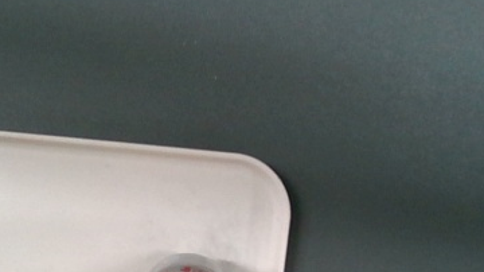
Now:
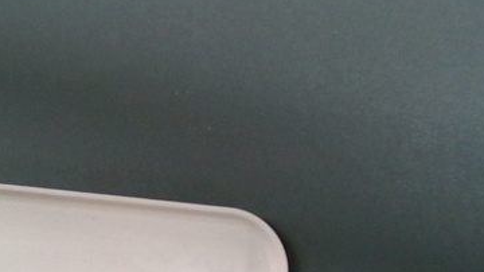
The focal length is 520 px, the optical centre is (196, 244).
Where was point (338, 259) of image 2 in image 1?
[338, 202]
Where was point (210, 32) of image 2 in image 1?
out of view
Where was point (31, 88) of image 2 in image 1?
[44, 39]
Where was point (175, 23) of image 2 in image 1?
out of view
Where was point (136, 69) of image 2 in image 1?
[145, 20]
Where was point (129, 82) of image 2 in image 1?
[138, 33]
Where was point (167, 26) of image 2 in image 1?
out of view
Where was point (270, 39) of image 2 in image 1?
out of view
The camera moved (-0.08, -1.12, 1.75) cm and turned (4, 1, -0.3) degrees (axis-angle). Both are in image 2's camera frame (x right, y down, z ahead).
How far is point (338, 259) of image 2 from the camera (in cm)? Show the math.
Match in image 1: (338, 202)
Lens distortion: small
Corrected for the turn = (338, 202) rotated by (-4, -1, 0.3) degrees = (328, 239)
Parallax in y = 239 - 259 = -20 px
Pixels from centre = 239 - 244 = -5 px
Depth = (focal length * move down - pixels from centre * move ahead) / parallax = (520 * (-1.12) - (-5) * 1.75) / (-20) = (-582.4 - (-8.75)) / (-20) = -573.65 / (-20) = 28.7 cm
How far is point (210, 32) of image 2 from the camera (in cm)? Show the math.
Match in image 1: out of view, so can't triangulate
Depth ~ 28.9 cm
